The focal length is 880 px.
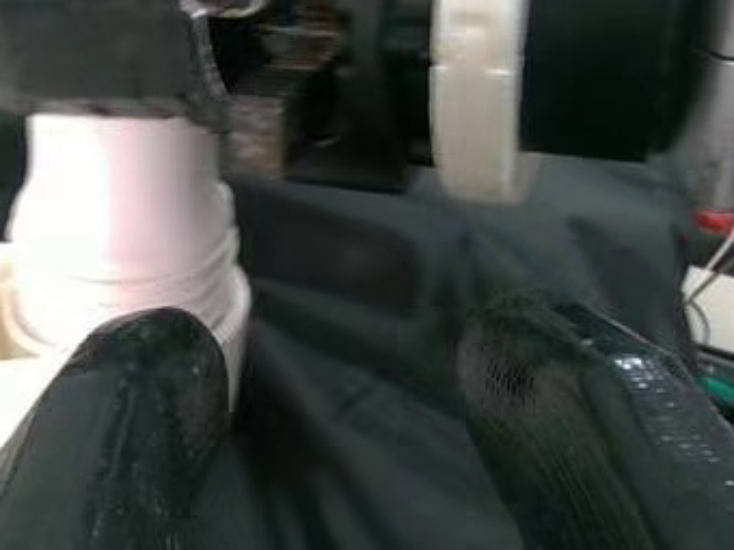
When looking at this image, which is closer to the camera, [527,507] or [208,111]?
[527,507]

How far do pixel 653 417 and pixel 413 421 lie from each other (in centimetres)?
17.3

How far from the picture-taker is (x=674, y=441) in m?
0.067

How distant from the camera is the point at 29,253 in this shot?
0.539ft

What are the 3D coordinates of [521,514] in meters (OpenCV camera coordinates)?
(0.015, 0.023, 0.087)

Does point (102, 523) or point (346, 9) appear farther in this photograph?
point (346, 9)

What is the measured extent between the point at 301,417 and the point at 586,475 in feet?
0.552

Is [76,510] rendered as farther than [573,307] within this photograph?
No

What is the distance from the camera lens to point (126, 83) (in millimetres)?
116

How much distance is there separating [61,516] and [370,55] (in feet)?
0.248

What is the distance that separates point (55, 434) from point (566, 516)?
0.041m

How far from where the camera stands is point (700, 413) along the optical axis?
7.1 cm

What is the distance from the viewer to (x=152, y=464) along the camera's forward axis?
0.225 feet

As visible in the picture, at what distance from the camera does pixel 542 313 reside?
0.087m

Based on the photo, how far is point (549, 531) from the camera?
0.250 feet

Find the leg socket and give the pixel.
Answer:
(124, 218)

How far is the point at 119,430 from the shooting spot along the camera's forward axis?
0.224 ft

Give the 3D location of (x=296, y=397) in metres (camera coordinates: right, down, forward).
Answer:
(-0.019, 0.033, 0.238)
